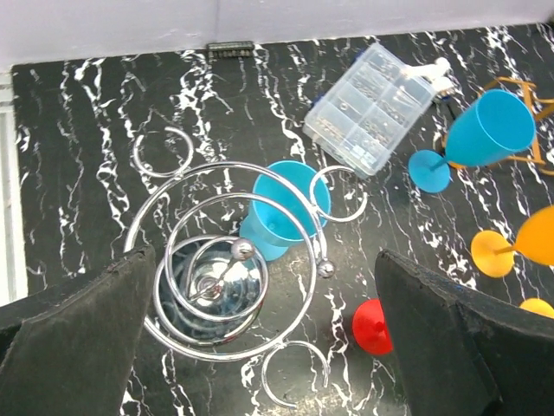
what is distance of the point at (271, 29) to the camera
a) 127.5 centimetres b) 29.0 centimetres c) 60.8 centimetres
c

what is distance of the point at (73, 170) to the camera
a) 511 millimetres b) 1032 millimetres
a

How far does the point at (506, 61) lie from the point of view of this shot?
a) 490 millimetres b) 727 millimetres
b

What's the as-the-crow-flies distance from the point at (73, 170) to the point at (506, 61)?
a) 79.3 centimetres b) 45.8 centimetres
a

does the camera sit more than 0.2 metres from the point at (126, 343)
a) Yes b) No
b

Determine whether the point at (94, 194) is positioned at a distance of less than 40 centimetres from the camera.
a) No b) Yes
a

